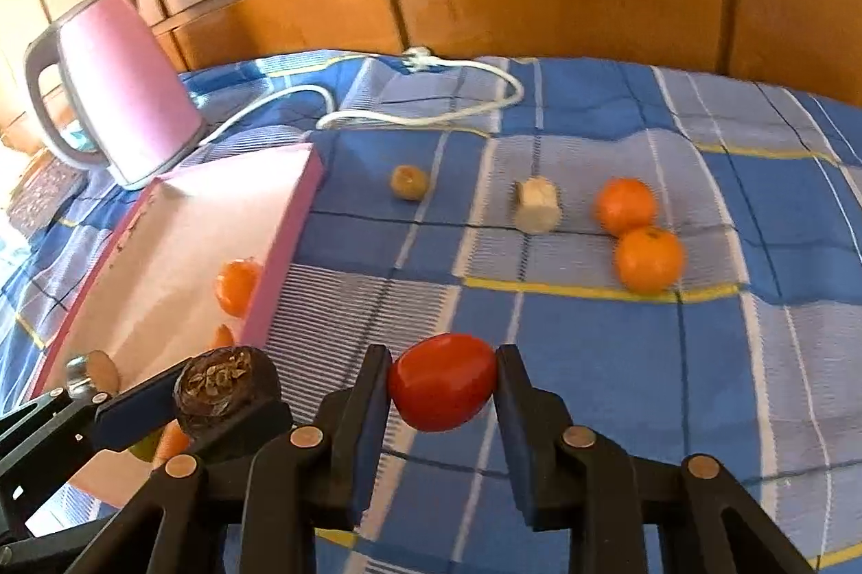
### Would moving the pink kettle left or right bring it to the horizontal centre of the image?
Right

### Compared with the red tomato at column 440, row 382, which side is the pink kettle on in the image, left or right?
Left

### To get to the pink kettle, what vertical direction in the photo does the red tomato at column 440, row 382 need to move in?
Up

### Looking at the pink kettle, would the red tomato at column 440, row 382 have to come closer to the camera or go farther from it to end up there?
Farther

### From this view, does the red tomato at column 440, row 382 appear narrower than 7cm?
Yes

